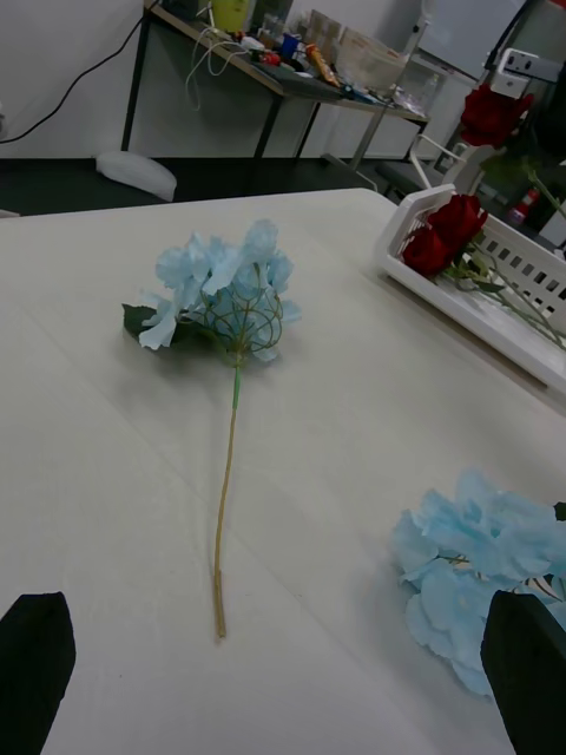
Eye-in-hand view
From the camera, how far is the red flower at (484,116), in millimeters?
Roughly 566 millimeters from the viewpoint.
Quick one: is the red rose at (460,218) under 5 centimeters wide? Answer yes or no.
no
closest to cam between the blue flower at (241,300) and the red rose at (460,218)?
Should be the blue flower.
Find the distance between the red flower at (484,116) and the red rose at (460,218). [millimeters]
My estimate is 181 millimeters.
